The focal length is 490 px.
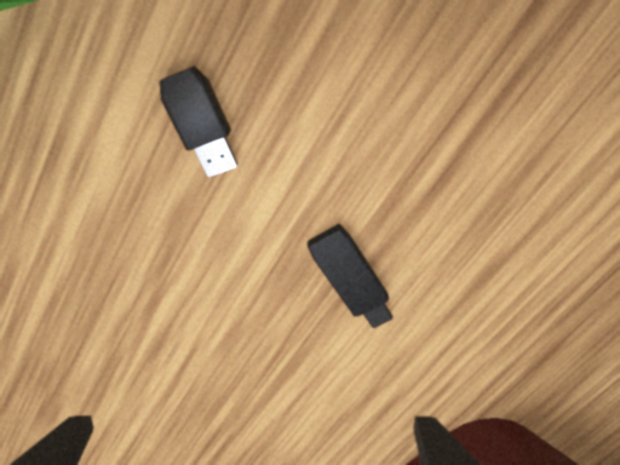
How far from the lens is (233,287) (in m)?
0.211

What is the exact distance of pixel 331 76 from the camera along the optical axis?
172 mm

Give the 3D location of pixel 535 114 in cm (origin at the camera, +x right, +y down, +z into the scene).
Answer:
(8.3, -4.4, 17.9)

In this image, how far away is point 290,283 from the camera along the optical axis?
0.211m

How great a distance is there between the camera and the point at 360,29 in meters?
0.165

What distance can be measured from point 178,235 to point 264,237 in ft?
0.116

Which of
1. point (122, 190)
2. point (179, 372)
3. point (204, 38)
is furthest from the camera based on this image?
point (179, 372)

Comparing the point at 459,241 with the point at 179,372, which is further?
the point at 179,372

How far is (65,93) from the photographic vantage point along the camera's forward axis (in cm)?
17.3

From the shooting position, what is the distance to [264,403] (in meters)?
0.243

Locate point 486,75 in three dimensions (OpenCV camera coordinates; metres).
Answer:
(0.063, -0.056, 0.172)

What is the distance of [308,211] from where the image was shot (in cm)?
19.5

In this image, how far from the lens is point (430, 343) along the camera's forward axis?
227 millimetres

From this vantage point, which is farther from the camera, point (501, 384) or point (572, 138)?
point (501, 384)

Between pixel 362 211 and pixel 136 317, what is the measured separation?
0.368ft

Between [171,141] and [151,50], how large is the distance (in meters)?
0.032

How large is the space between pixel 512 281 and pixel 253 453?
0.526 ft

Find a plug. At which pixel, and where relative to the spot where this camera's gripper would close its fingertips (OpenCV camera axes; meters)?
(199, 119), offset (-0.028, -0.076, 0.076)
